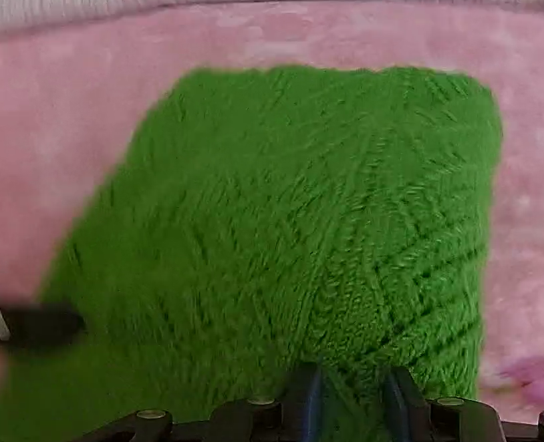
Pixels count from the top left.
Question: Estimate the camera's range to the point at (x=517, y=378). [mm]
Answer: 174

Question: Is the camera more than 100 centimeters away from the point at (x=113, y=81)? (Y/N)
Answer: N.

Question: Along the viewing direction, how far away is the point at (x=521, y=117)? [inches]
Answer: 15.1

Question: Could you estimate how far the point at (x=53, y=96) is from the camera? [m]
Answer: 0.493

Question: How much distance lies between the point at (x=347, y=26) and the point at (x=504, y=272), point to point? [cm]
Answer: 46.3

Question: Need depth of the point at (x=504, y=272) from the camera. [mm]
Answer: 227

